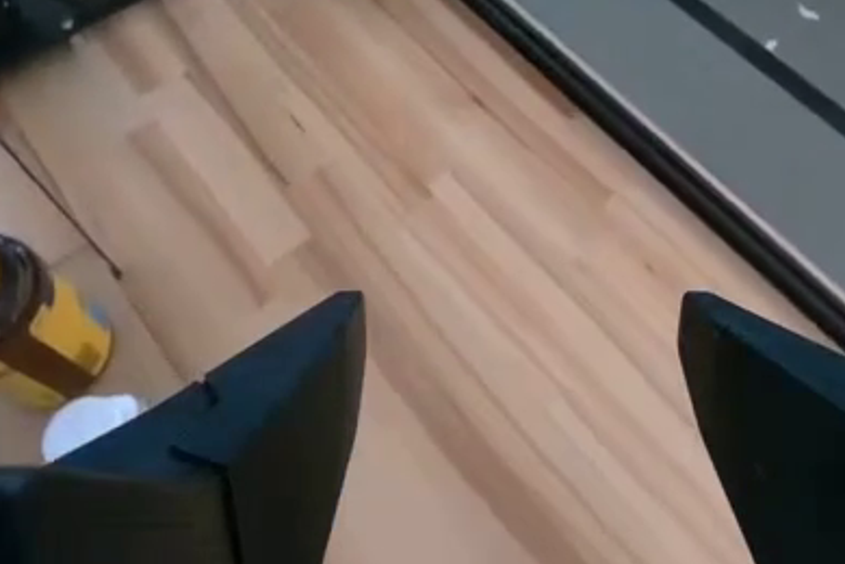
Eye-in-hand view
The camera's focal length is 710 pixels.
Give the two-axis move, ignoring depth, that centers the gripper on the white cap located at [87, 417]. 203 millimetres to the left, 175 millimetres down.
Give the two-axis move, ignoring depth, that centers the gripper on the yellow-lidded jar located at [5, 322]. 245 millimetres to the left, 129 millimetres down.
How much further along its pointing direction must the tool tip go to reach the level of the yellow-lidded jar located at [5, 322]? Around 215 millimetres.
